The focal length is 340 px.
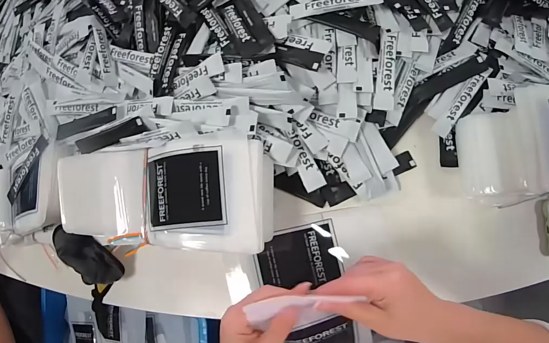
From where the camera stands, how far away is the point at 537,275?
1.038 ft

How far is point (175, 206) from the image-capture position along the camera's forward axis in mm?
352

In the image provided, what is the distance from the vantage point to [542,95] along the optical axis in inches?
11.31

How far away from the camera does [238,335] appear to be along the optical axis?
0.863ft

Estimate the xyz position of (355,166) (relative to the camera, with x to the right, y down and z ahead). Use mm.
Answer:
(96, -5, 391)

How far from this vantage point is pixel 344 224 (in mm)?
396

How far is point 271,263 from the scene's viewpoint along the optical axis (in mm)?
409

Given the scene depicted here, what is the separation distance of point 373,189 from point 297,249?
0.13 m

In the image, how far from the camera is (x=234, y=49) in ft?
1.29

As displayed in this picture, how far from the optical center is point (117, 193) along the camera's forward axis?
1.212ft

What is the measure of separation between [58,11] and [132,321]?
0.56 m

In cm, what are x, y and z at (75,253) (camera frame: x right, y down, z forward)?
(-28.4, 12.2, 40.5)

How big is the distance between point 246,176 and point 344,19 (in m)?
0.23

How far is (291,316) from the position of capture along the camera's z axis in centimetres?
25.5

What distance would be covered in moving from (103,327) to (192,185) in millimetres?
444

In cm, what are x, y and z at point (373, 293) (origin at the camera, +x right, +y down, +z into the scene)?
(7.5, 9.8, 24.4)

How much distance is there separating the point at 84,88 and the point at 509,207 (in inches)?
24.37
